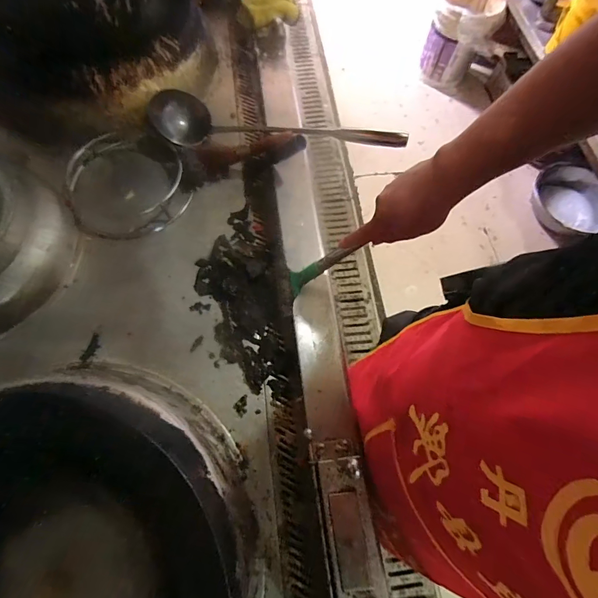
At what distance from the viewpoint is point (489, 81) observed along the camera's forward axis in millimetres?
1578

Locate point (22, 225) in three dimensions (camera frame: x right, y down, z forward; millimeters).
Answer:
(-459, -122, 559)

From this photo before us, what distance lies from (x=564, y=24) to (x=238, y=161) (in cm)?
126.5

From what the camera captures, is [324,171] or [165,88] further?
[324,171]

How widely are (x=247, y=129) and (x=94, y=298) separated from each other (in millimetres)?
443

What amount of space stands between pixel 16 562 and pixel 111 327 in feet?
1.106

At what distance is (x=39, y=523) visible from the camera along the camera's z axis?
1.185 feet

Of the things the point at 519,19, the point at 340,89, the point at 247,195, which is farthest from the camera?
the point at 340,89

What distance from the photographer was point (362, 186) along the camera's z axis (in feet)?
5.021

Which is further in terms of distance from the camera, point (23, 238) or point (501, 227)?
point (501, 227)

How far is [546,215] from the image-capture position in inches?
56.35

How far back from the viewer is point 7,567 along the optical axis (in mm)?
328

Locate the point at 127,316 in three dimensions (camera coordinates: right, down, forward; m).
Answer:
(-0.302, 0.031, 0.602)

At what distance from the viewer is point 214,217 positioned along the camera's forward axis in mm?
688

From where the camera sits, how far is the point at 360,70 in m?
1.754

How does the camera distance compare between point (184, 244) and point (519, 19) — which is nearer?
point (184, 244)

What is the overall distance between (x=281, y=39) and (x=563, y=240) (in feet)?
4.385

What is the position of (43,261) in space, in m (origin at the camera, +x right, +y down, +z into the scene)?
(-0.440, -0.064, 0.580)

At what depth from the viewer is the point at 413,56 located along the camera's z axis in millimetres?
1640

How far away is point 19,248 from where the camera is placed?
555mm

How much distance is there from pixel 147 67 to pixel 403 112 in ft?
4.371

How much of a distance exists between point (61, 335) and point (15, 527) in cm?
31.2

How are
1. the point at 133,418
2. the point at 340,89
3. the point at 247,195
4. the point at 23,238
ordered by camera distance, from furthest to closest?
the point at 340,89
the point at 247,195
the point at 23,238
the point at 133,418
